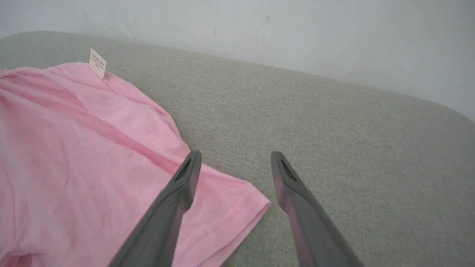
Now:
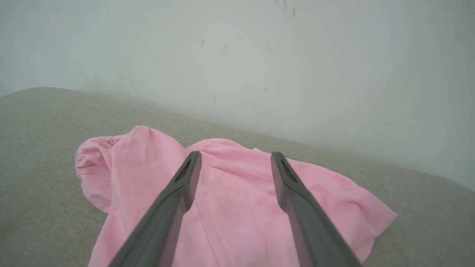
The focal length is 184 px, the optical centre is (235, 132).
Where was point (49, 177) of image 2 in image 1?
hidden
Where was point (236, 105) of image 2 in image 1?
[237, 41]
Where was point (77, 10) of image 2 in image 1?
out of view
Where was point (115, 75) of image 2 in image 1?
[105, 13]
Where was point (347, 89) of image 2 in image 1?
[352, 17]
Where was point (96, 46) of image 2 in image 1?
out of view
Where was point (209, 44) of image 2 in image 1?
out of view
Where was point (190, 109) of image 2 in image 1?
[189, 48]
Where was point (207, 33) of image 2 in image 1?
out of view
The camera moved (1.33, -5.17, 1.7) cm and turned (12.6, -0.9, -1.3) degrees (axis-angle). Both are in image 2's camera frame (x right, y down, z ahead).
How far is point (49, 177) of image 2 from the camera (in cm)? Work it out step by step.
Match in image 1: hidden, so can't triangulate
Depth by eye: about 23.2 cm
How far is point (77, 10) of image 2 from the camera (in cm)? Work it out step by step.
Match in image 1: out of view, so can't triangulate
Depth by eye: about 44.7 cm
